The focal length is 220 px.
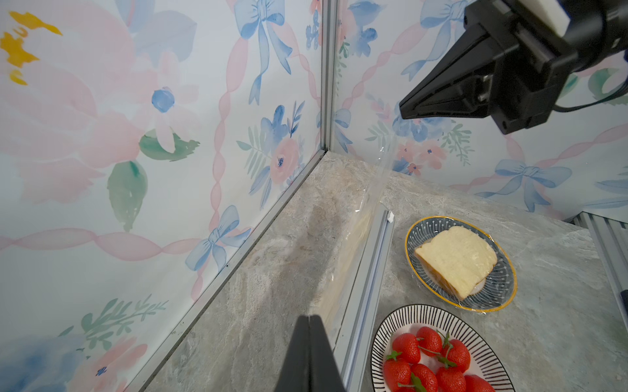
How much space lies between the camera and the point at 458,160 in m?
0.65

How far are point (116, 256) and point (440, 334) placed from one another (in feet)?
1.70

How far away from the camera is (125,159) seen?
27.5 cm

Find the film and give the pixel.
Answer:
(374, 190)

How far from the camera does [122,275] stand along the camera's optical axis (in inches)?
12.32

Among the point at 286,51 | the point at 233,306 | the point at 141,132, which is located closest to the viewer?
the point at 141,132

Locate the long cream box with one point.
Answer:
(370, 272)

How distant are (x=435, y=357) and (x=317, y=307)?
8.20 inches

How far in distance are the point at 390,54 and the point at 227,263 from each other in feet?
2.11

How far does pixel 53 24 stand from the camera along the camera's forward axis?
0.642 ft

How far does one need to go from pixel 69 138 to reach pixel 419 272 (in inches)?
22.08

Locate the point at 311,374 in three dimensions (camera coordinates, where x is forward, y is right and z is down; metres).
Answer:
(0.064, 0.001, 0.048)

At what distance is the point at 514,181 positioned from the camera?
60.7 cm

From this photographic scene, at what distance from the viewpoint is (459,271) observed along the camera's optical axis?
42.9 cm

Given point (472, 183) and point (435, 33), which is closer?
point (435, 33)

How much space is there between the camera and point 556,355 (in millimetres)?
374

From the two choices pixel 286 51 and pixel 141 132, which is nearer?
pixel 141 132

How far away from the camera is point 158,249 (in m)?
0.35

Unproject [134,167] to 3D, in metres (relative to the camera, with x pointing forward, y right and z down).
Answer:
(0.287, -0.229, -0.039)
